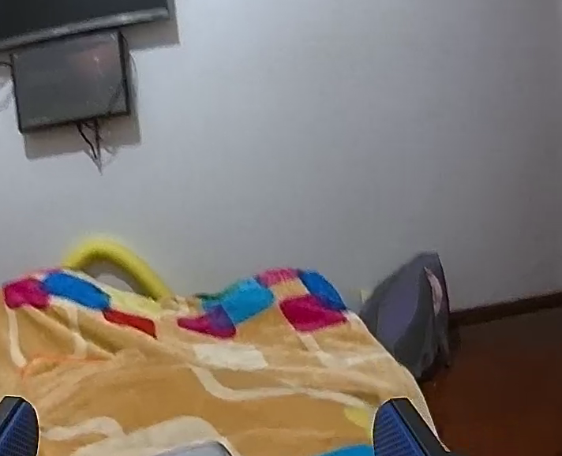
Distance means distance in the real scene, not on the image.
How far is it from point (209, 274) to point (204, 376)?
1171mm

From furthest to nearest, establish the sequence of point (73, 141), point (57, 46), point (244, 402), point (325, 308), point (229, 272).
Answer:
point (229, 272)
point (73, 141)
point (57, 46)
point (325, 308)
point (244, 402)

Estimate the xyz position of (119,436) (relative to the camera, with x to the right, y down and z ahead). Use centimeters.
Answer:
(-17.4, 23.0, 48.2)

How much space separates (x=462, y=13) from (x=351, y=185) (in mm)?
850

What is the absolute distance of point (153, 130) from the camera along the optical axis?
1608 mm

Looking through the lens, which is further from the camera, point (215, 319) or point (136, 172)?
point (136, 172)

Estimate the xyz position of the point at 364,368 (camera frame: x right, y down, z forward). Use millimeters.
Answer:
(140, 224, 768)

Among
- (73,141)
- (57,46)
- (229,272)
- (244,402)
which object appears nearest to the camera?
(244,402)

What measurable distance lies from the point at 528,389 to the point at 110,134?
169.9 cm

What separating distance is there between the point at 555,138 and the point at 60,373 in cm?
208.3

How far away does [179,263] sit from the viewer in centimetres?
171.6

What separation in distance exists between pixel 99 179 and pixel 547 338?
1886 millimetres

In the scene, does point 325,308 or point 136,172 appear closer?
point 325,308

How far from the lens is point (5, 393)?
654 millimetres

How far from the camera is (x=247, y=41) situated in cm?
160.3

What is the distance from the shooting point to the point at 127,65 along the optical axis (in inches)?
59.13

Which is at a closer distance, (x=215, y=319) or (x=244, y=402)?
(x=244, y=402)

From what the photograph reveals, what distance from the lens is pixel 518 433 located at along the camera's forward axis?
1272 mm

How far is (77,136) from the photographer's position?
61.54 inches

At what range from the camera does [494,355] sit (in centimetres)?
174.4

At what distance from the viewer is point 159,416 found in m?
0.51

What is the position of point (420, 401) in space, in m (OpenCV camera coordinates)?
(0.222, 0.260, 0.698)

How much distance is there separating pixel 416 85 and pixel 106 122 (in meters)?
1.13
